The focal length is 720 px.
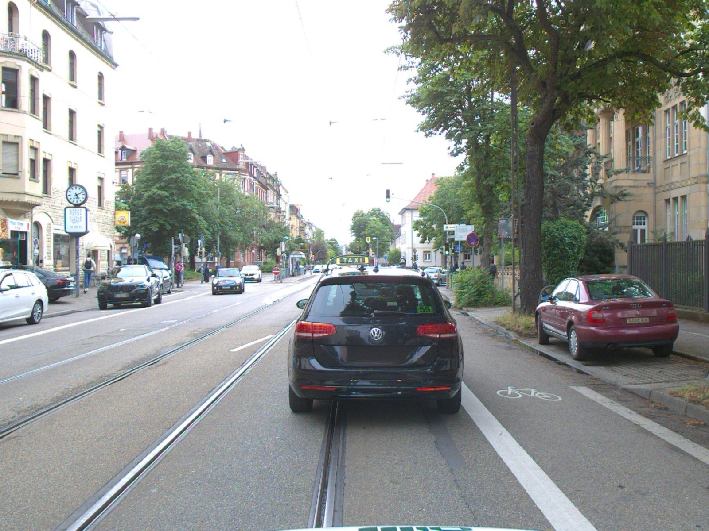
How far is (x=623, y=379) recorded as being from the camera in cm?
1009

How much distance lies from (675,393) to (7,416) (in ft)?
23.9

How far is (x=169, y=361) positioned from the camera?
11346 millimetres

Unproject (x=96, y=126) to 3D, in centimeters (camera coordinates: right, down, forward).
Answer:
(-1741, -896, 4885)

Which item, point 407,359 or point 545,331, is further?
point 545,331

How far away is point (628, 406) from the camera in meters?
8.10

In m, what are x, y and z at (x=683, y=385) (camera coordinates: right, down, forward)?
(3.96, 1.38, 8.51)

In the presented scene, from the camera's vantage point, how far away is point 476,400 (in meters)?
8.11

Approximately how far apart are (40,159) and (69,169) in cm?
692

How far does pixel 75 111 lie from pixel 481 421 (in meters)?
43.9

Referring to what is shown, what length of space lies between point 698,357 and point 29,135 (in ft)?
111

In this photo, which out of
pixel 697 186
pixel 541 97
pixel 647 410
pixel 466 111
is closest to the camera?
pixel 647 410

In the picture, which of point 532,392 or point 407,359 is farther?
point 532,392

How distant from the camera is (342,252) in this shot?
24.5 ft

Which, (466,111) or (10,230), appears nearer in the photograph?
(466,111)

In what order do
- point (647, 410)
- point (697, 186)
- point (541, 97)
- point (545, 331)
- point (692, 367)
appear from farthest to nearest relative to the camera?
point (697, 186) → point (541, 97) → point (545, 331) → point (692, 367) → point (647, 410)

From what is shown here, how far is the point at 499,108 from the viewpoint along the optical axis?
25.7 meters

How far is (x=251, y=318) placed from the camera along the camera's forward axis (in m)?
20.3

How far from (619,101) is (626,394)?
1194 centimetres

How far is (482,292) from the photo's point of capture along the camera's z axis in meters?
28.0

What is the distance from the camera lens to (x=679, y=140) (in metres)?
31.7

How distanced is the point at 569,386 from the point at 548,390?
0.57 m

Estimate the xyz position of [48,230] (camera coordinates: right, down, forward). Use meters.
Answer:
(-17.33, -1.91, 41.05)
